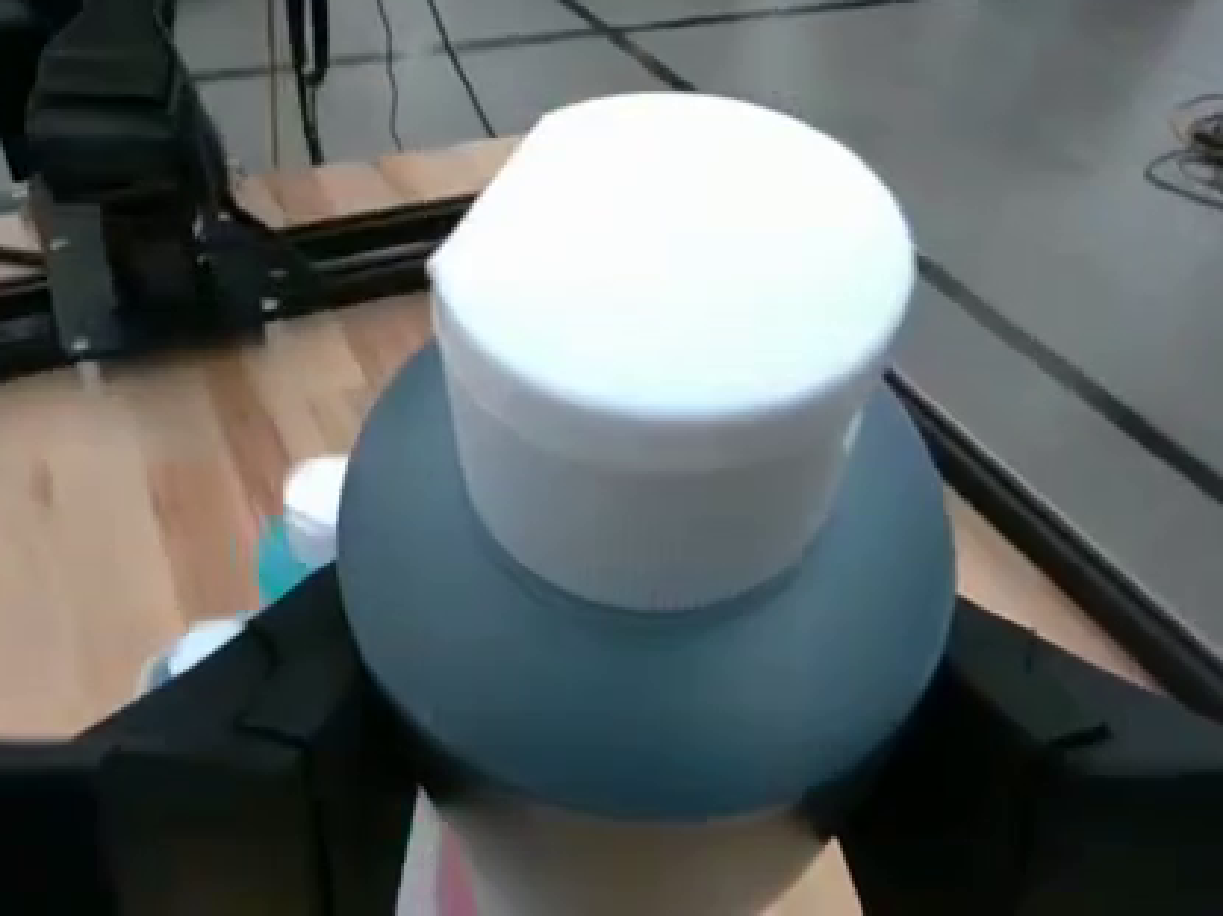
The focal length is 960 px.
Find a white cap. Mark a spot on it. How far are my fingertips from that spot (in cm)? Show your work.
Where the fingertips would meet: pixel (610, 552), depth ≈ 10.9 cm
White cap: pixel (673, 266), depth ≈ 5.8 cm
Ahead = object depth - fingertip depth = 5.8 - 10.9 = -5.1 cm
Right of the fingertips ≈ -0.1 cm
Down from the fingertips ≈ -2.6 cm
Total distance = sqrt(ahead^2 + right^2 + down^2) = sqrt((-5.1)^2 + (-0.1)^2 + (-2.6)^2) = 5.7 cm
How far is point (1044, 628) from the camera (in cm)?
46.2
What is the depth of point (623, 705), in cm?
6.6
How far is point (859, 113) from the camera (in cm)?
304.4
